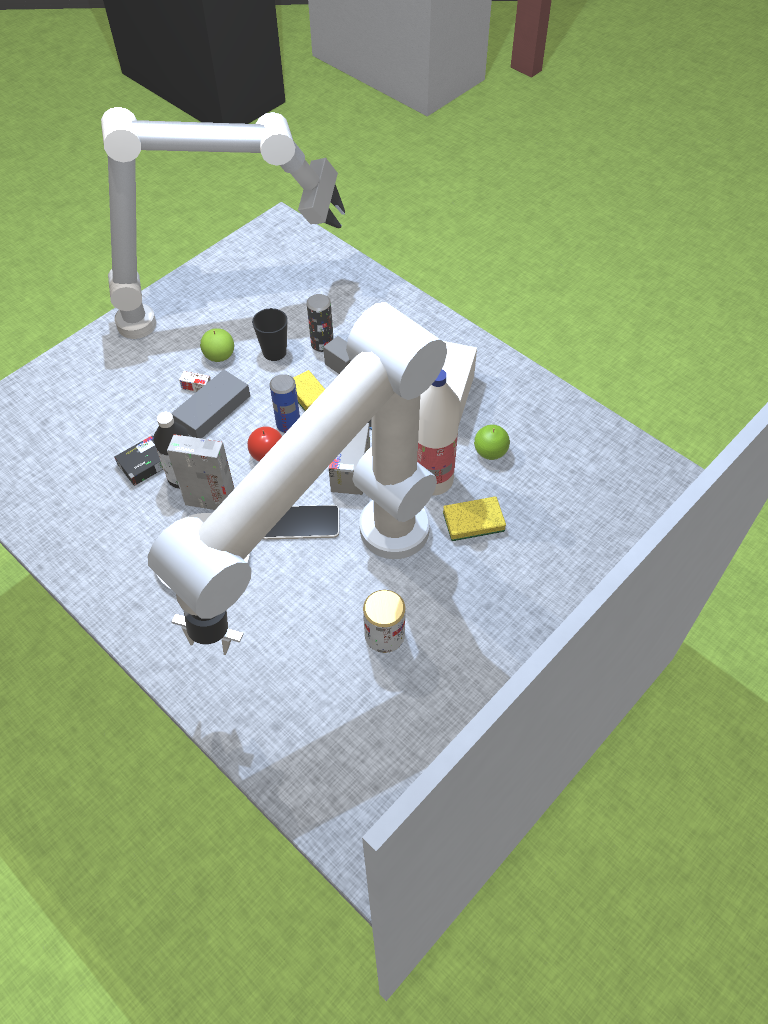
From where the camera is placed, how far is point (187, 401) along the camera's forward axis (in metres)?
1.949

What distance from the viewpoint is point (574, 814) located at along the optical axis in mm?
2214

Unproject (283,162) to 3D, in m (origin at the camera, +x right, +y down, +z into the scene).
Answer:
(-0.201, -0.698, 1.816)

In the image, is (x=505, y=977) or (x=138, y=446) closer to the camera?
(x=138, y=446)

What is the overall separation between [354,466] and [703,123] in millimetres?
2896

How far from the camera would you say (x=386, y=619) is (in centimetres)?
157.0

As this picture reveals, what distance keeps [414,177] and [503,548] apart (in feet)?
7.619

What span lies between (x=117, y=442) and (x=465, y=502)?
2.467 feet

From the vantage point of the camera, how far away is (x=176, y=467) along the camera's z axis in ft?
5.692

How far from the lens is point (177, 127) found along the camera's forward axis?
5.719 feet

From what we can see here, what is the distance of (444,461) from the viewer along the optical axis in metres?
1.763

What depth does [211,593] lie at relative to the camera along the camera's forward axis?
4.294 ft

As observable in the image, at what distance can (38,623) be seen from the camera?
2.522 meters

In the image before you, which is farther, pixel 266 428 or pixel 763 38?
pixel 763 38

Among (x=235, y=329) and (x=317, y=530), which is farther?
(x=235, y=329)

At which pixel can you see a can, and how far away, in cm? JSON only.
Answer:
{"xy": [384, 621], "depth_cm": 156.8}

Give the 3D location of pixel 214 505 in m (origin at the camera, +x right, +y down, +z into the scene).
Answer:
(-0.339, -0.013, 1.821)

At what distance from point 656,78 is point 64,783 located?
12.129 ft
